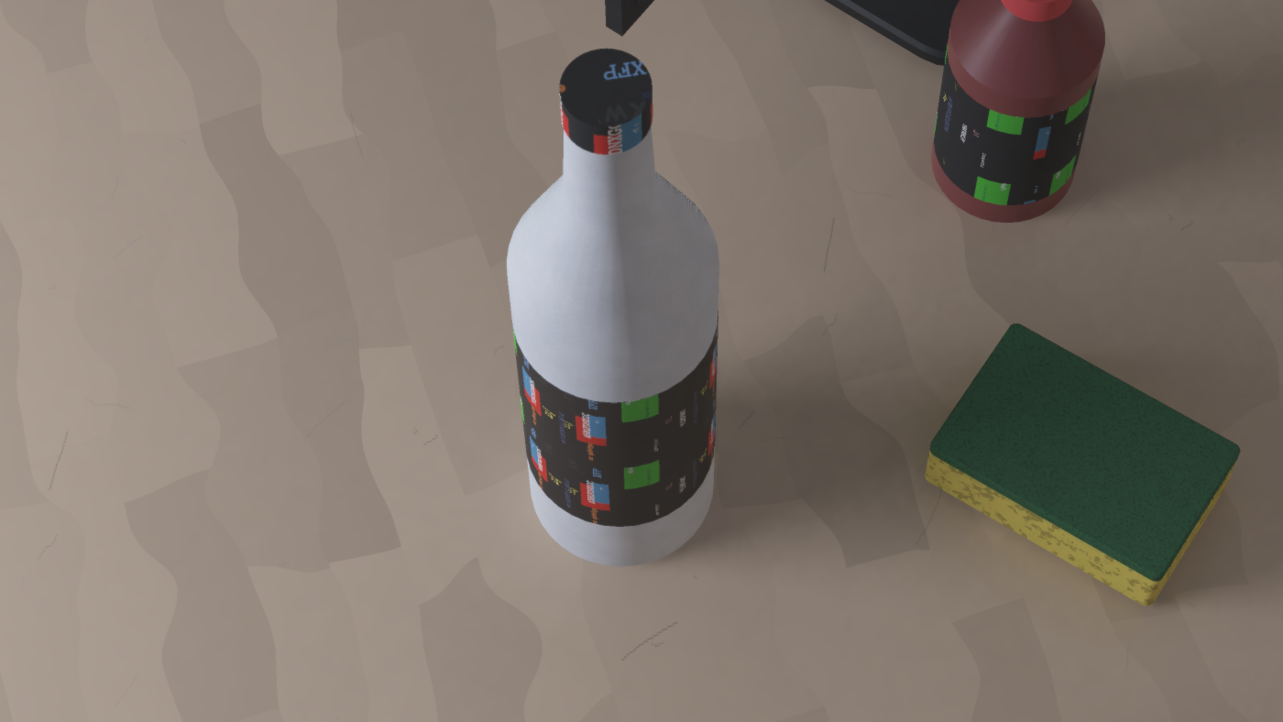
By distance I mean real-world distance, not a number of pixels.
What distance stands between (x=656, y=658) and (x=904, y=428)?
0.145 metres

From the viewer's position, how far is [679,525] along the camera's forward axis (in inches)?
45.76

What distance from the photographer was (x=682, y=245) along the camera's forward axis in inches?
39.46

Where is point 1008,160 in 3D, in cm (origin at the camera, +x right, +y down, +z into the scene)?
(15.3, -8.4, 120.6)

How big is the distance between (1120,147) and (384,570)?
37.3 cm

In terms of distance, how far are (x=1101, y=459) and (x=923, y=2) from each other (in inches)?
9.66

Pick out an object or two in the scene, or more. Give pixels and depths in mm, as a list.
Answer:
- sponge (1080, 464): 1162 mm

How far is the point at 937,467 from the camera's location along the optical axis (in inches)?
46.31

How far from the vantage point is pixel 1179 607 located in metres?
1.168

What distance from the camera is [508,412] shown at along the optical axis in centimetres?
121.1

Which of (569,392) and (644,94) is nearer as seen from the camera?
(644,94)

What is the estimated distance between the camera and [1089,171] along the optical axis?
49.69 inches

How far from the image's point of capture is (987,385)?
117.9 centimetres

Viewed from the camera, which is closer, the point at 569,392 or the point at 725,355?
the point at 569,392

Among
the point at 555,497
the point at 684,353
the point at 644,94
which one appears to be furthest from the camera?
the point at 555,497

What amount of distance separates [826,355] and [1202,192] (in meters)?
0.184

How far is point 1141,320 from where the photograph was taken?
1228 millimetres

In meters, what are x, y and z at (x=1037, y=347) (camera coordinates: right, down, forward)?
(0.163, -0.005, 1.186)
